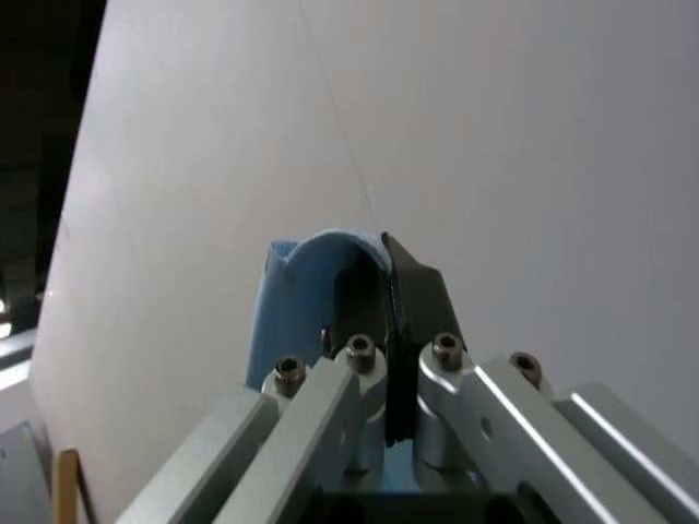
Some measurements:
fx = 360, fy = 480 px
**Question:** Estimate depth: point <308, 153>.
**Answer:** around 72.6 cm

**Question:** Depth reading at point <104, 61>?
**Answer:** around 127.2 cm

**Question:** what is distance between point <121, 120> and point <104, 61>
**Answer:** around 17.1 cm

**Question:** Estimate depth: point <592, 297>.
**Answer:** around 45.0 cm

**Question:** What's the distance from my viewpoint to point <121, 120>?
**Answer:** around 127.8 cm

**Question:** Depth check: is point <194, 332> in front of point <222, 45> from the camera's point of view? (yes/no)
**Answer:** no

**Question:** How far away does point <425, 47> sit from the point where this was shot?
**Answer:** around 53.8 cm

